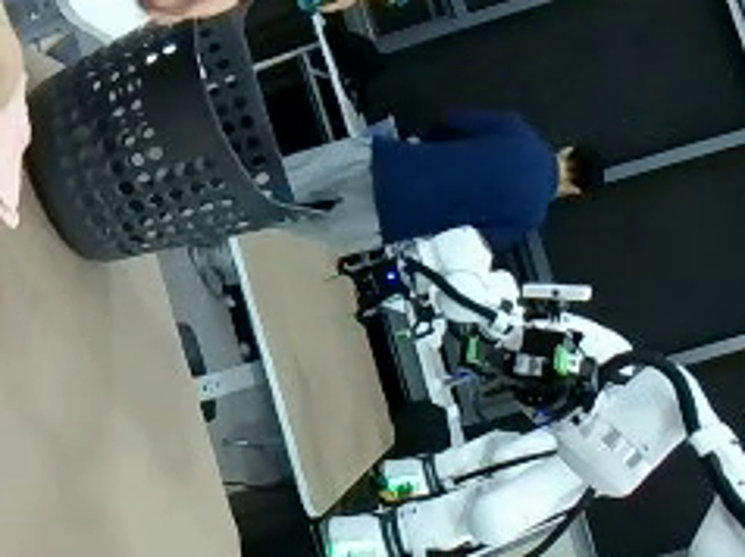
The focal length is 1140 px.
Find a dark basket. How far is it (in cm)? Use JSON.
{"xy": [154, 142], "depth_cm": 98.7}
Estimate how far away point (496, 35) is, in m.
4.743
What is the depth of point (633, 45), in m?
4.590
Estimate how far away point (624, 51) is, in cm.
460.8
